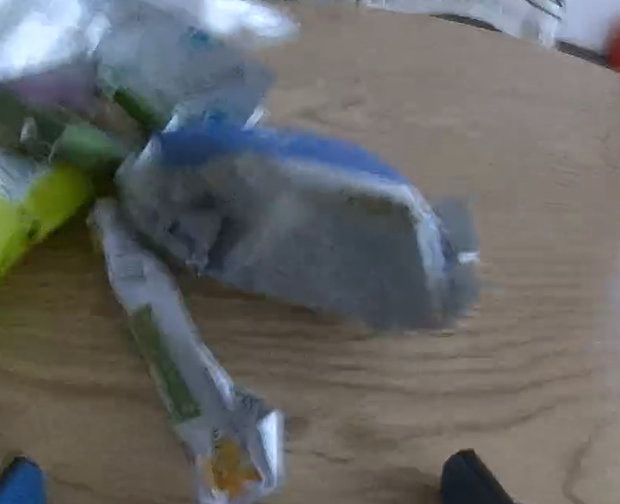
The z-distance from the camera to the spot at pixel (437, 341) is 16.8 centimeters.
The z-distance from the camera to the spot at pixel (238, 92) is 18.3 centimeters.
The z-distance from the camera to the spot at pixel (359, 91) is 29.3 centimeters.
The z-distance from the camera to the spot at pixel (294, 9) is 39.6 centimeters.
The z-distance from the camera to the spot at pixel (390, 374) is 15.6 centimeters.
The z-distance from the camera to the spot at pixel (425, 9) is 83.8 centimeters.
